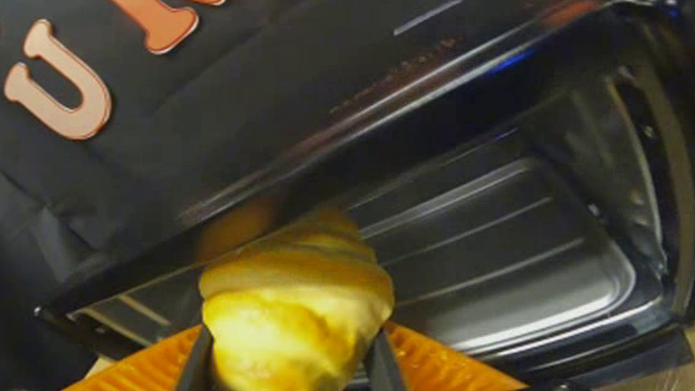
Report the depth value at the surface at (330, 206).
A. 10.5 cm B. 5.1 cm
A

Let me check the distance from the surface at (4, 329) to the surface at (332, 15).
A. 165.5 cm B. 70.6 cm C. 108.1 cm
C

What's the as-the-crow-flies distance from the surface at (430, 103) to the surface at (330, 206)?
A. 4.0 cm B. 6.8 cm
A

The surface at (39, 64) and the surface at (272, 351): distance?
A. 92.4 cm B. 48.7 cm
A

